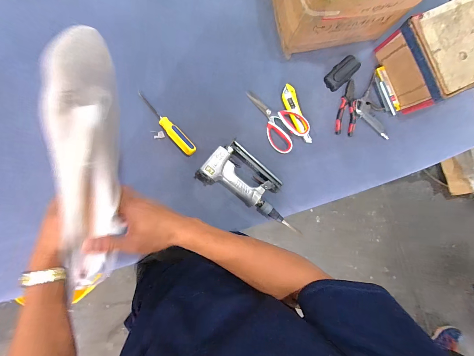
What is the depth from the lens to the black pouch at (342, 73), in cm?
63.4
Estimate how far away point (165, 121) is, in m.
0.563
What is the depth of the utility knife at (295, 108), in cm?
61.8
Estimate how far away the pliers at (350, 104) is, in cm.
64.6
